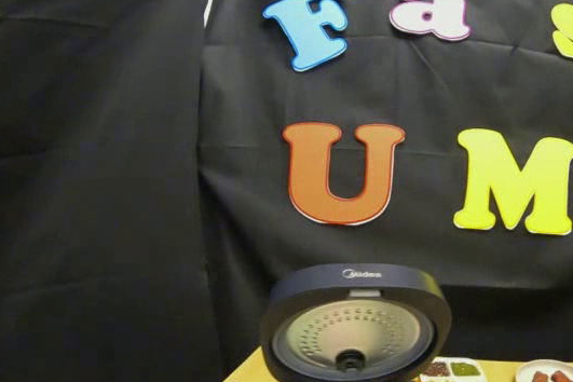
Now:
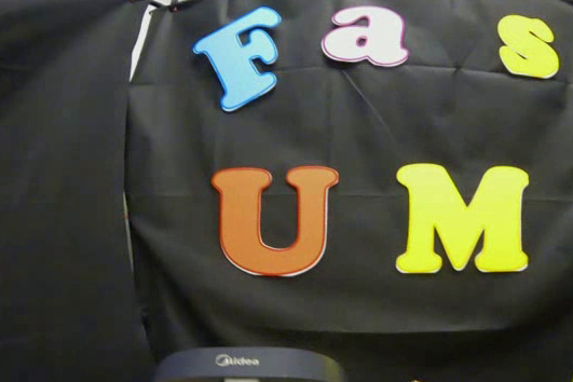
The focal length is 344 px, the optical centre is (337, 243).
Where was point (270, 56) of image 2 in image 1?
[340, 24]
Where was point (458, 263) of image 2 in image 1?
[509, 223]
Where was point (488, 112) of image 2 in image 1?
[541, 88]
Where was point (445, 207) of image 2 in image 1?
[500, 170]
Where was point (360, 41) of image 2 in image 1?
[426, 16]
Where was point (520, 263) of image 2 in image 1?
[565, 228]
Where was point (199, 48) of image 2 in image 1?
[268, 12]
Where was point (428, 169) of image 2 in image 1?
[487, 135]
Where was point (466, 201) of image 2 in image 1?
[520, 166]
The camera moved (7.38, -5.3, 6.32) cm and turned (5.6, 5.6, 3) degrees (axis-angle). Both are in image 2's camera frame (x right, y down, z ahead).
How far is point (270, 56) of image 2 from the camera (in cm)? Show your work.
Same point in image 1: (340, 24)
Lens distortion: too large to triangulate
Estimated depth ≈ 78.8 cm
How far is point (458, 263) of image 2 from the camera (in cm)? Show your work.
Same point in image 1: (509, 223)
Lens distortion: too large to triangulate
Estimated depth ≈ 79.3 cm
